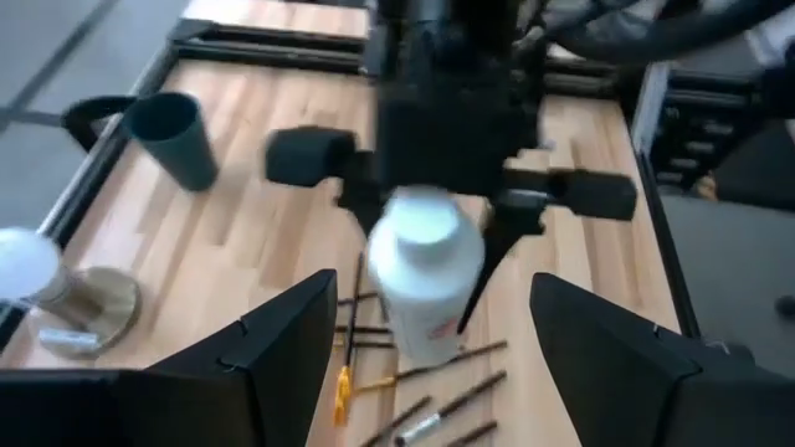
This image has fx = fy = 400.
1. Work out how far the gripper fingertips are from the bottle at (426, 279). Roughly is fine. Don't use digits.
five centimetres
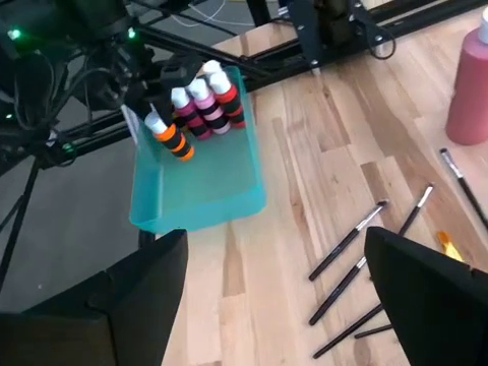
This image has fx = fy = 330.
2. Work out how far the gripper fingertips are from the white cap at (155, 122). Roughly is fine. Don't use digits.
forty centimetres
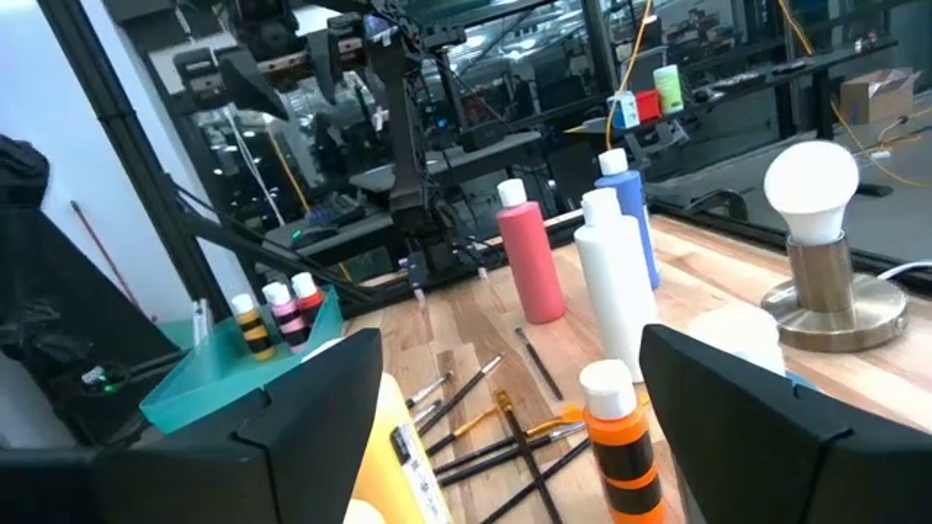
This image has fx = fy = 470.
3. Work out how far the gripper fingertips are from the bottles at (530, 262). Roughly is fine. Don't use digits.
forty-two centimetres
